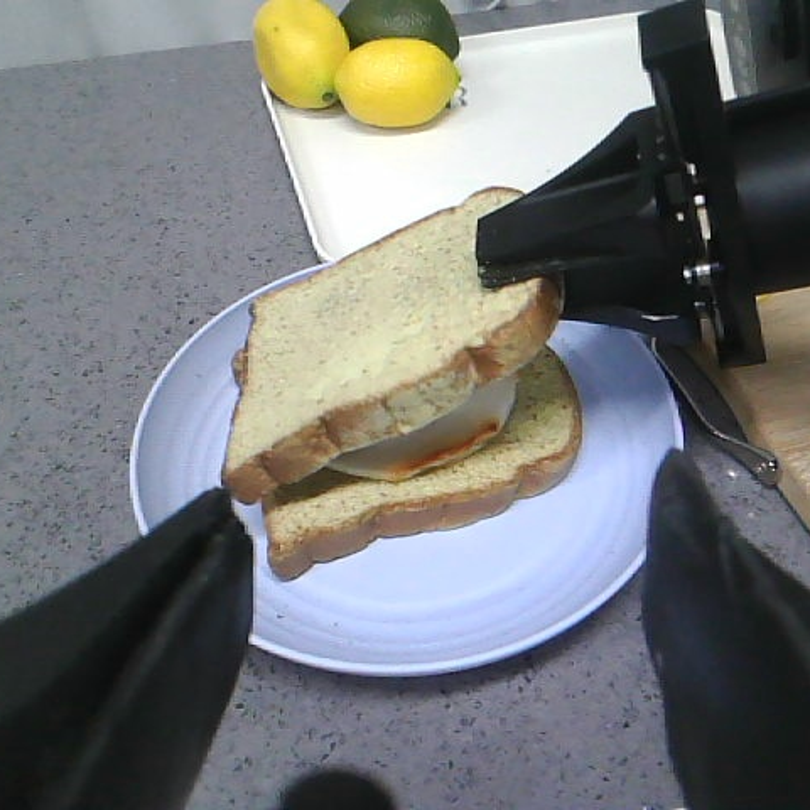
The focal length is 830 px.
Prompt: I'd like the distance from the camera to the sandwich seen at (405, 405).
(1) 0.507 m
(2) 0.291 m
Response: (2) 0.291 m

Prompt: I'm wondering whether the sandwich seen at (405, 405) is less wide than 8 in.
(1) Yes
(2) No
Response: (1) Yes

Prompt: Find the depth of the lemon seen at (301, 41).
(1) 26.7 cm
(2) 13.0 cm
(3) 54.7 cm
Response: (3) 54.7 cm

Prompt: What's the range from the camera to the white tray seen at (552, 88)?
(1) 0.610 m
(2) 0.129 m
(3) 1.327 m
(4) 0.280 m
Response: (1) 0.610 m

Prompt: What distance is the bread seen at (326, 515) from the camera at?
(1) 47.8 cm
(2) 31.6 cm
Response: (2) 31.6 cm

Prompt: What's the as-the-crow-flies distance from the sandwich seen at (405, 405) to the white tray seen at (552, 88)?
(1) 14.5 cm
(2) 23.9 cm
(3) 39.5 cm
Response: (3) 39.5 cm

